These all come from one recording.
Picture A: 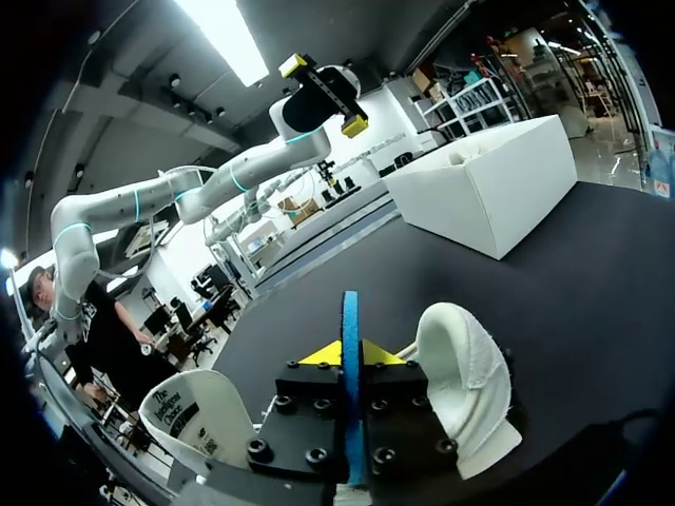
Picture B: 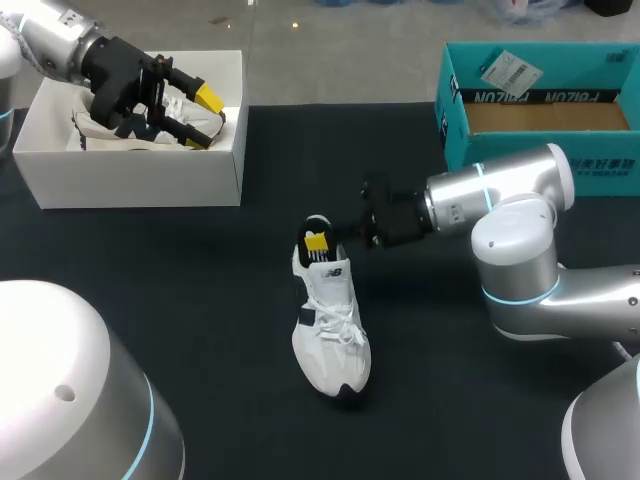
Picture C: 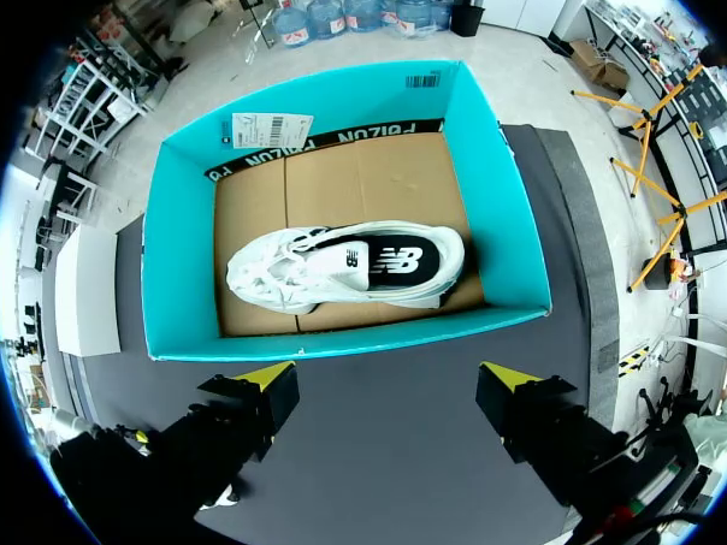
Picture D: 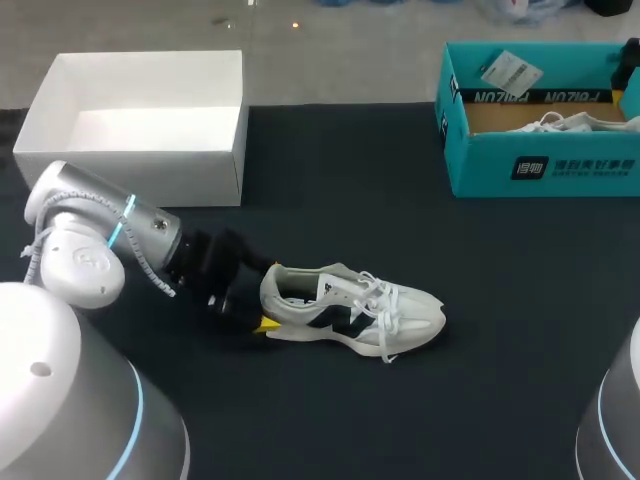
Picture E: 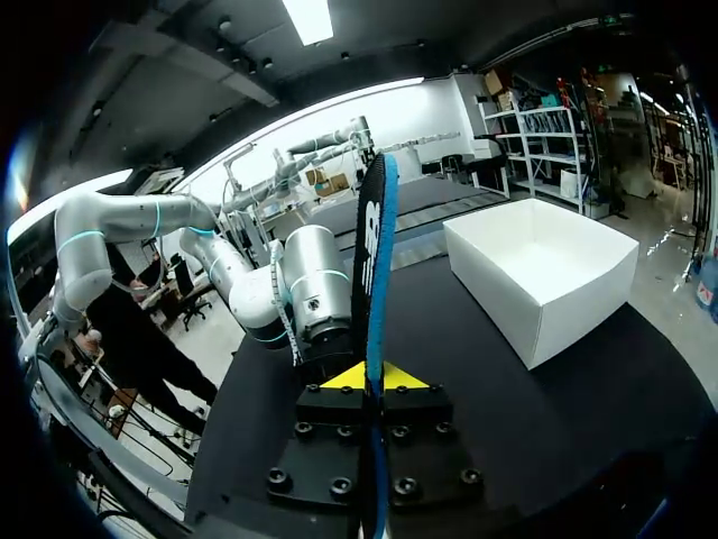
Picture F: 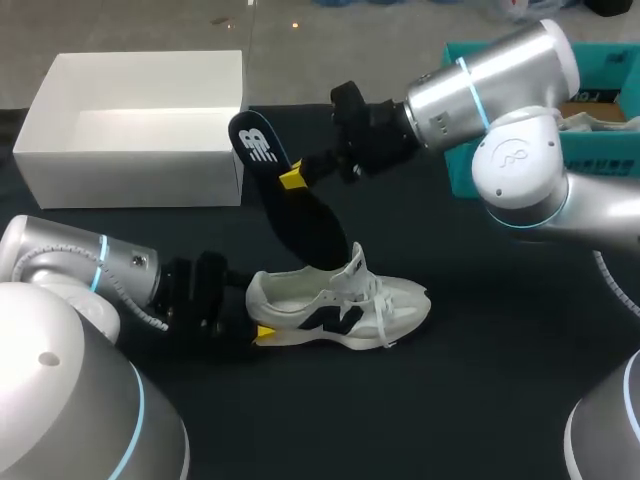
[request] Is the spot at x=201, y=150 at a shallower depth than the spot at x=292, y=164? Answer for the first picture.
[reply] No.
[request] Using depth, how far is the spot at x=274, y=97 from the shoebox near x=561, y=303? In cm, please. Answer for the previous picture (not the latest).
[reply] 472 cm.
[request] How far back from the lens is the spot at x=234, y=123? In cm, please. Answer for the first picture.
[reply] 343 cm.
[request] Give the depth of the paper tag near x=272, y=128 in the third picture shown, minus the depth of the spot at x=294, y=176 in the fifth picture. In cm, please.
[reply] -103 cm.
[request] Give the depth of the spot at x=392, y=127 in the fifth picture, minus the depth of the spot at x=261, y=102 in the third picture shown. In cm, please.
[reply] 359 cm.
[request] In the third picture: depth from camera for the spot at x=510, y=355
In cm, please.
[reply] 30 cm.
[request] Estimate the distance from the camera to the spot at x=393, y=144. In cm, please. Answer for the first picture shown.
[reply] 408 cm.
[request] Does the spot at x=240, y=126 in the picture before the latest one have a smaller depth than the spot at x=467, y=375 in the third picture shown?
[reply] No.
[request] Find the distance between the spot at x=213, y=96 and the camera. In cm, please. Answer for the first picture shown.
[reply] 219 cm.
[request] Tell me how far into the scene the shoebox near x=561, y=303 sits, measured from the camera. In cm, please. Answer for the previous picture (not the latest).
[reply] 23 cm.
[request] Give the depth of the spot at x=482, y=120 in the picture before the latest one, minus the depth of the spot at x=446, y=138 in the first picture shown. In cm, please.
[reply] 57 cm.
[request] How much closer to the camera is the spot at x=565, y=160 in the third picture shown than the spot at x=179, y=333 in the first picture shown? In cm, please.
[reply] 293 cm.
